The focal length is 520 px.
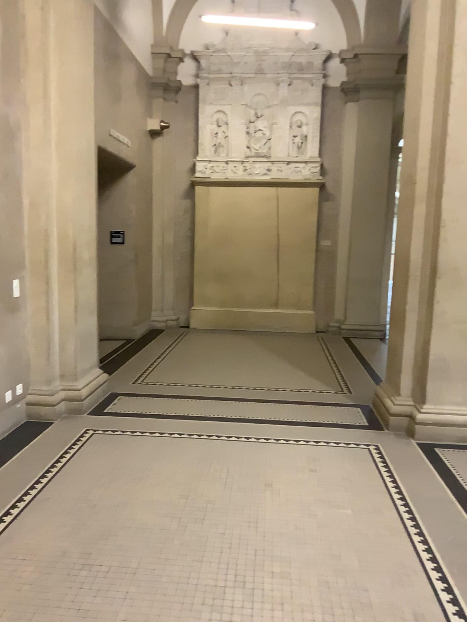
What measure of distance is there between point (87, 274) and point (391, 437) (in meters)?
3.04

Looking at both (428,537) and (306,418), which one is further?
(306,418)

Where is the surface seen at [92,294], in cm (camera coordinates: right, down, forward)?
(-131, -10, 485)

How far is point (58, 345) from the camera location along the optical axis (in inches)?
185

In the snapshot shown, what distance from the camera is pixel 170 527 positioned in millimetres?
2879

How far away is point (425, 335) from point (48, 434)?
3167 mm

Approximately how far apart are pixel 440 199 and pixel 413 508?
242 centimetres

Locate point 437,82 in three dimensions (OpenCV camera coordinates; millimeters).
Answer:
(1609, -1738, 4051)

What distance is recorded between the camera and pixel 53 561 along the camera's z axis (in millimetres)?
2553

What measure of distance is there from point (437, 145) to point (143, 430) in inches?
131

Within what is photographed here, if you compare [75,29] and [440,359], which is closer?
[440,359]

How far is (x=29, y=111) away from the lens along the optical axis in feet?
13.8

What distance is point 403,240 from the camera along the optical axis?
14.3 ft

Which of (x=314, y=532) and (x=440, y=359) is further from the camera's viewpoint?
(x=440, y=359)

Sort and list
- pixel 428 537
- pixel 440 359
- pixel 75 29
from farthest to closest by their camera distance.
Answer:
pixel 75 29, pixel 440 359, pixel 428 537

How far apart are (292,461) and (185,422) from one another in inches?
43.5

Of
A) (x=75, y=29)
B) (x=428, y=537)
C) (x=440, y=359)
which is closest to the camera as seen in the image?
(x=428, y=537)

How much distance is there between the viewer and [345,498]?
3.26 meters

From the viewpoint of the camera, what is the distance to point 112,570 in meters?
2.50

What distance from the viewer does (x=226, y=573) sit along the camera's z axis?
98.7 inches

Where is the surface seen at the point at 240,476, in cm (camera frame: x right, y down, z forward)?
(6, 117, 352)

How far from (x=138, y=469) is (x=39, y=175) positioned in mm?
2557

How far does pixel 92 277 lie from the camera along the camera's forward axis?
482 cm
